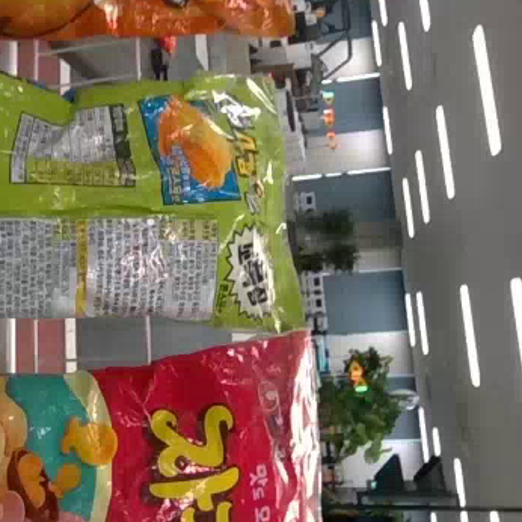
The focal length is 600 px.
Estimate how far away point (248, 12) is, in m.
0.332
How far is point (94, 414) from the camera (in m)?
0.294
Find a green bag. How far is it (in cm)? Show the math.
Location: (86, 202)
Edges: (81, 88), (89, 316)
Span in the image = sqrt((89 - 81)**2 + (316 - 88)**2) = 228 px
Actual span ~ 13.2 cm
Distance from the camera = focal length * actual span / span in the image = 600 * 13.2 / 228 = 34.7 cm
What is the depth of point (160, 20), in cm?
33.8
